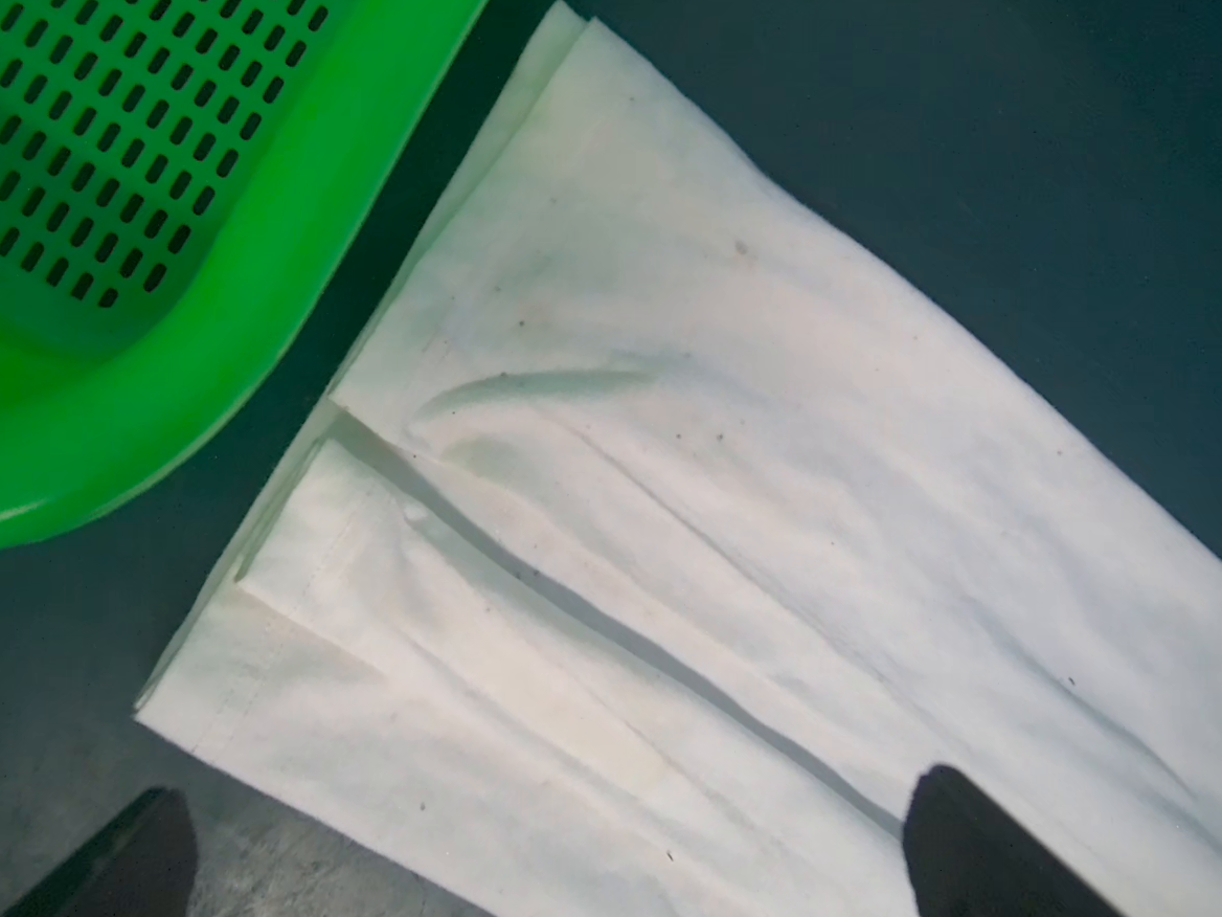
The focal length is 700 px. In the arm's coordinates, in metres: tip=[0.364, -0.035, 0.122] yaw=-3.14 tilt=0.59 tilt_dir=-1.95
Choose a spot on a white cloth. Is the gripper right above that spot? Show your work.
White cloth: at (687, 553)
Spot straight below the gripper: (433, 595)
Offset right in the picture ≈ 0.080 m
Offset up in the picture ≈ 0.008 m
Picture right, in the arm's axes = (cos(yaw), sin(yaw)) = (cos(-3.14), sin(-3.14)) = (-1.000, -0.002)
Picture up, in the arm's axes = (-sin(yaw), cos(yaw)) = (0.002, -1.000)
Move = offset right · picture right + offset up · picture up = 0.080 · (-1.000, -0.002) + 0.008 · (0.002, -1.000) = (-0.080, -0.008) m
Target = tip + move = (0.364, -0.035) + (-0.080, -0.008) = (0.284, -0.043) m
Distance to move = √((-0.080)² + (-0.008)²) = 0.080 m
Lined up (within 0.02 m)? 0.080 ≥ 0.02, so no
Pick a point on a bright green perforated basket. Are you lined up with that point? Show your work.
Bright green perforated basket: at (3, 39)
Spot straight below the gripper: (433, 595)
Offset right in the picture ≈ -0.114 m
Offset up in the picture ≈ 0.141 m
Picture right, in the arm's axes = (cos(yaw), sin(yaw)) = (cos(-3.14), sin(-3.14)) = (-1.000, -0.002)
Picture up, in the arm's axes = (-sin(yaw), cos(yaw)) = (0.002, -1.000)
Move = offset right · picture right + offset up · picture up = -0.114 · (-1.000, -0.002) + 0.141 · (0.002, -1.000) = (0.114, -0.141) m
Target = tip + move = (0.364, -0.035) + (0.114, -0.141) = (0.478, -0.176) m
Distance to move = √(0.114² + (-0.141)²) = 0.181 m
Lined up (within 0.02 m)? 0.181 ≥ 0.02, so no
